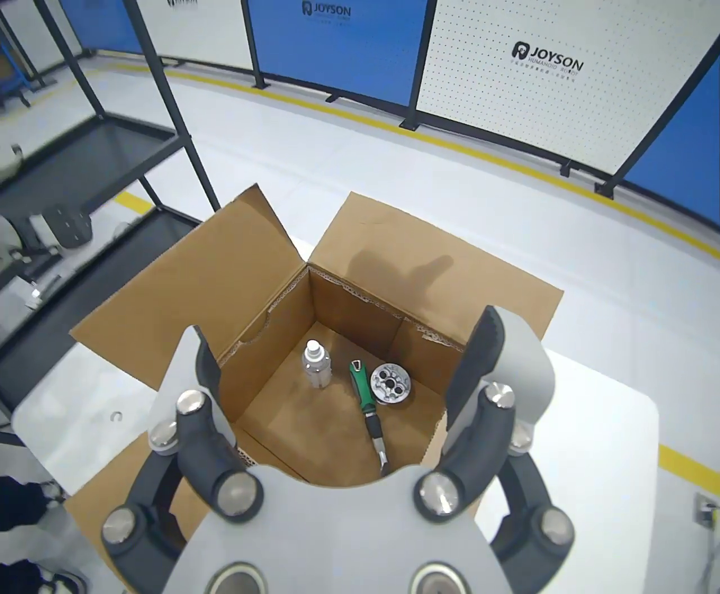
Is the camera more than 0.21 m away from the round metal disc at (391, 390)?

Yes.

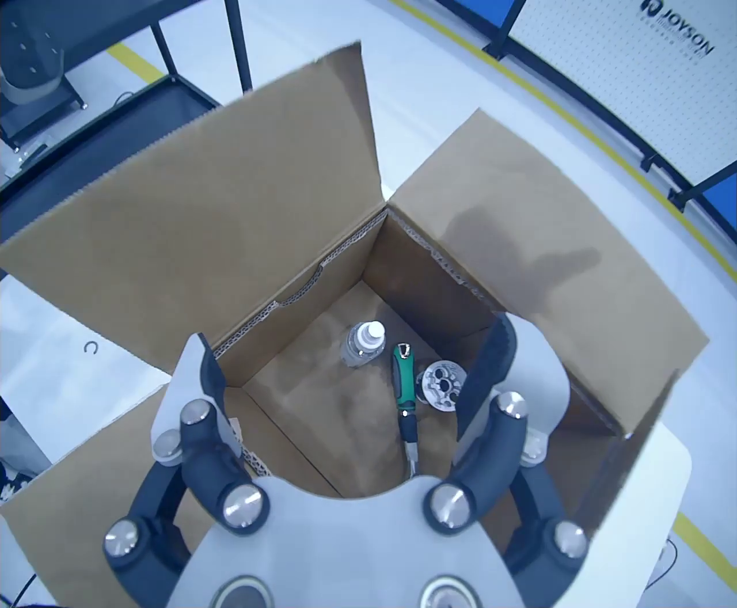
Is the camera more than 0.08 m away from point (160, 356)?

Yes.

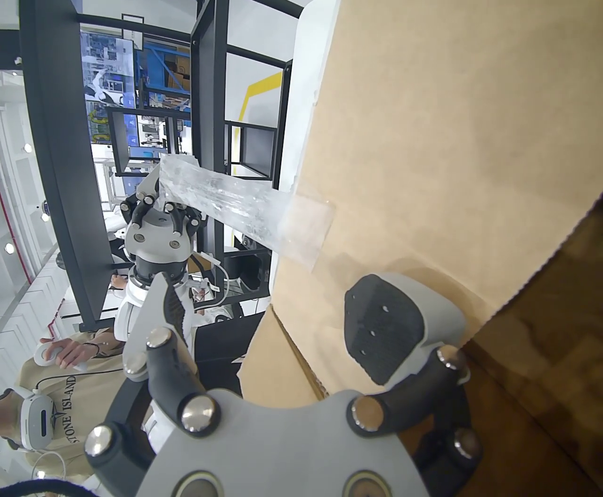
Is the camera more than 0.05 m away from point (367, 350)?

Yes.

